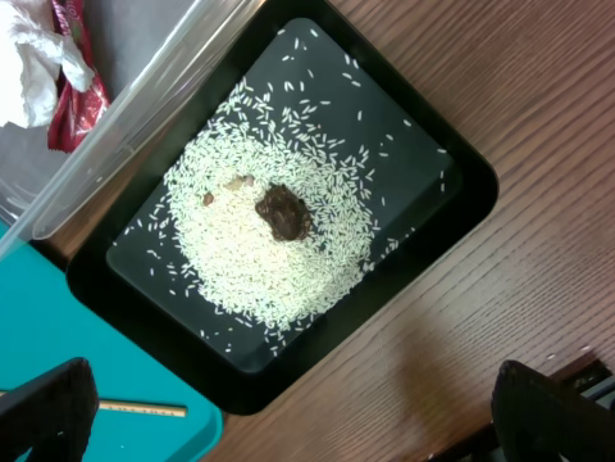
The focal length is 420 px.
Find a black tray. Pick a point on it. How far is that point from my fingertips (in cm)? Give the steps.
Where the fingertips would meet: at (291, 382), depth ≈ 9.5 cm
Black tray: at (240, 377), depth ≈ 36.5 cm
Ahead = object depth - fingertip depth = 36.5 - 9.5 = 27.0 cm
Right of the fingertips ≈ -4.6 cm
Down from the fingertips ≈ 9.6 cm
Distance = √(ahead² + right² + down²) = √(27.0² + (-4.6)² + 9.6²) = 29.0 cm
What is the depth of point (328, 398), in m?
0.375
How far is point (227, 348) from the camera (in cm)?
36.4
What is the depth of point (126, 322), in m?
0.332
